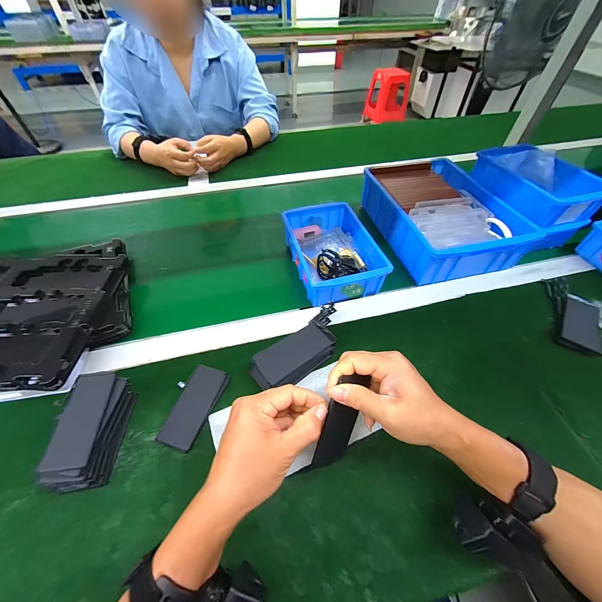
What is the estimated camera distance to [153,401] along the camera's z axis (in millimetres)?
346

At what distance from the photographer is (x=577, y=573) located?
0.756ft

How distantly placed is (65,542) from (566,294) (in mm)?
731

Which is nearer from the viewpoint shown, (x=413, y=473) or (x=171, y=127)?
(x=413, y=473)

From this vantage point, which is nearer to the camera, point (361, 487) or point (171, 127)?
point (361, 487)

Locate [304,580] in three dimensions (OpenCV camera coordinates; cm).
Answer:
(0.3, 25.0, 24.2)

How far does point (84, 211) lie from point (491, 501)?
35.03 inches

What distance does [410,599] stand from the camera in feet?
0.776

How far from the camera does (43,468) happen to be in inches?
10.27

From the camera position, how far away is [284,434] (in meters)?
0.231

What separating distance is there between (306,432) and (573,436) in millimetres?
337

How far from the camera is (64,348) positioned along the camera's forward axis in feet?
1.152

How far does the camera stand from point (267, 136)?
2.722 ft

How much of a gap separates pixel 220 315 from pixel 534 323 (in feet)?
1.953

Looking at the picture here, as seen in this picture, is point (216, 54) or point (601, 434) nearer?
point (601, 434)

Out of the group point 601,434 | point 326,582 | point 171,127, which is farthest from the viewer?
point 171,127

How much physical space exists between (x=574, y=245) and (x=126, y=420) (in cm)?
82.2

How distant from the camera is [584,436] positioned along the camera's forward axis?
1.068 ft

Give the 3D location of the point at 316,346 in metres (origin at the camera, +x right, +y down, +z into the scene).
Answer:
(0.020, 0.059, 0.350)

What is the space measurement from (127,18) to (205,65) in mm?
192

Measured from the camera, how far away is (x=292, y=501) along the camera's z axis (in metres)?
0.278

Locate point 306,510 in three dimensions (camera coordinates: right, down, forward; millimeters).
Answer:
(6, 213, 276)

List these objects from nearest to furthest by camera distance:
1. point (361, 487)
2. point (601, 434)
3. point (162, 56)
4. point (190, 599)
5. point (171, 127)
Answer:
point (190, 599) → point (361, 487) → point (601, 434) → point (162, 56) → point (171, 127)
